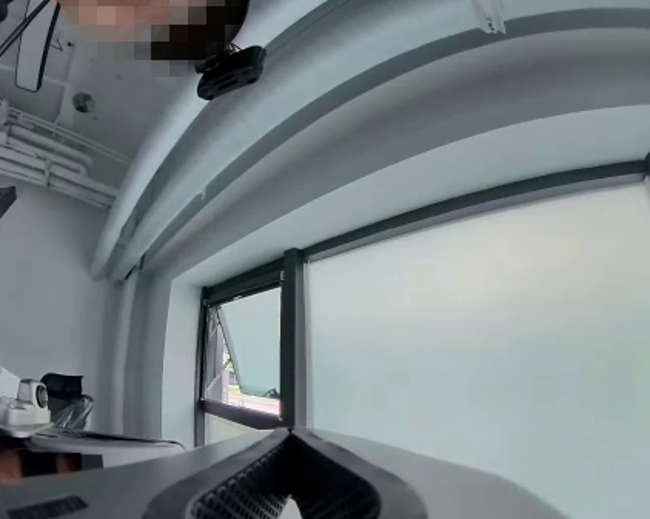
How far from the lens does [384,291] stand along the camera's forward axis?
3.099ft

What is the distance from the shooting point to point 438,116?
667mm

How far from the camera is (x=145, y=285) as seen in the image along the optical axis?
174.3 cm

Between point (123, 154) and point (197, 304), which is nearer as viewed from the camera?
point (197, 304)

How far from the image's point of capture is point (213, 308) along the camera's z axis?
1.531 metres

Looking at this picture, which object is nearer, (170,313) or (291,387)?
(291,387)

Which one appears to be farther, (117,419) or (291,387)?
(117,419)

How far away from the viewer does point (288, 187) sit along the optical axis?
0.940 meters

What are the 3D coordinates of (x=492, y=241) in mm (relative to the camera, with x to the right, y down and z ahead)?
(605, -88, 790)

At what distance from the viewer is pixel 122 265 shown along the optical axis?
1.497 meters

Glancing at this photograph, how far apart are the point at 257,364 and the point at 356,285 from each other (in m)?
0.869

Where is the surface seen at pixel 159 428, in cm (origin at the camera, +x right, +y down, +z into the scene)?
(-107.4, 107.3, 103.0)

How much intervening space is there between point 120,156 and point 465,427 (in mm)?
3346

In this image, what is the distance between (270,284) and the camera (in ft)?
4.019

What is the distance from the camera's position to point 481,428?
1.915 feet

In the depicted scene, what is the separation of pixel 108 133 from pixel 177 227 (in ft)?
5.221

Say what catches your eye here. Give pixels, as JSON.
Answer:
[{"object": "window", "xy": [487, 334]}]

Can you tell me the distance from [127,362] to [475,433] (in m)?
2.352
